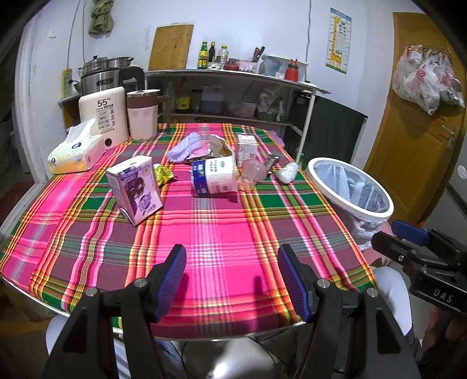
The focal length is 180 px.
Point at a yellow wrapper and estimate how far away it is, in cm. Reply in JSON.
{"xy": [164, 175], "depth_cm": 26.8}
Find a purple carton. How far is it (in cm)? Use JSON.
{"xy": [135, 189], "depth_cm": 18.4}
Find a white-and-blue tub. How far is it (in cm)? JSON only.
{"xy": [214, 175], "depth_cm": 23.3}
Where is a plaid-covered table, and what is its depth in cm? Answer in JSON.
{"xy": [215, 233], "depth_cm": 20.8}
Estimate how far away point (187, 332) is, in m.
0.115
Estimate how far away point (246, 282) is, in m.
0.162
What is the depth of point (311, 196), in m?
0.294
